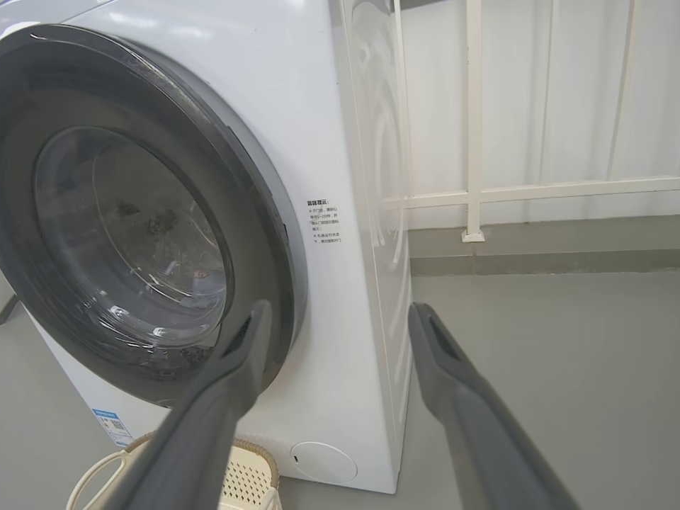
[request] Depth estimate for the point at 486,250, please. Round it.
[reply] 41in
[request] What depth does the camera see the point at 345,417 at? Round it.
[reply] 17in
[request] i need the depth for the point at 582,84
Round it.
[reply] 35in
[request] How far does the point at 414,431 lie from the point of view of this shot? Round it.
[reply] 24in
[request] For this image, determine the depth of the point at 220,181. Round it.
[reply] 12in
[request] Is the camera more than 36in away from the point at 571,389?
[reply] nope
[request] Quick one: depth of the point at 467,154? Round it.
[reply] 40in
